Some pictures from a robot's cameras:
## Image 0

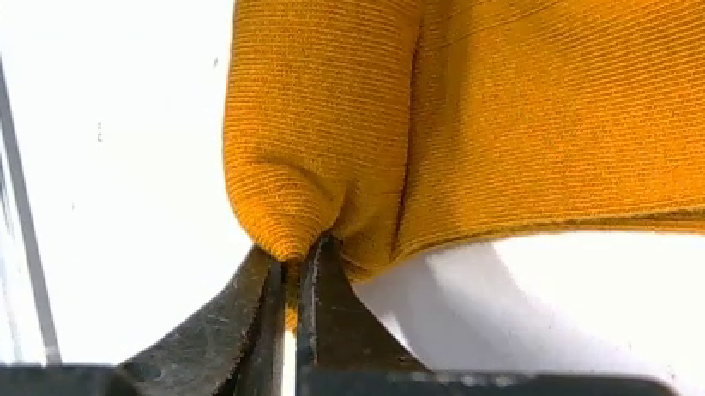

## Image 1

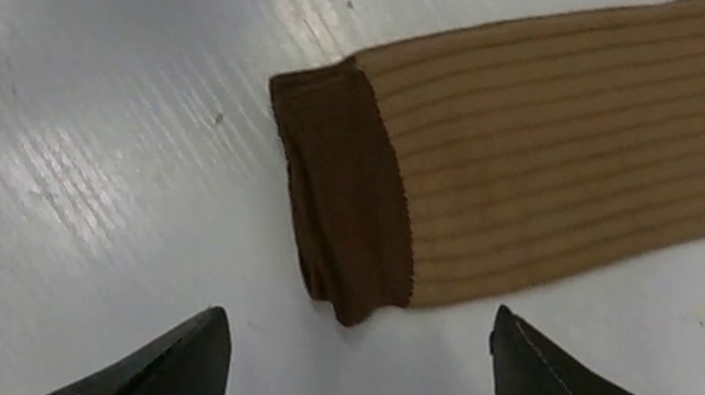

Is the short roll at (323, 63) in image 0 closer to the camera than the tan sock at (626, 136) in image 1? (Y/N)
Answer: Y
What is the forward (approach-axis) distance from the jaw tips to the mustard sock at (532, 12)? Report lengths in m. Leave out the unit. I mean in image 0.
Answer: 0.021
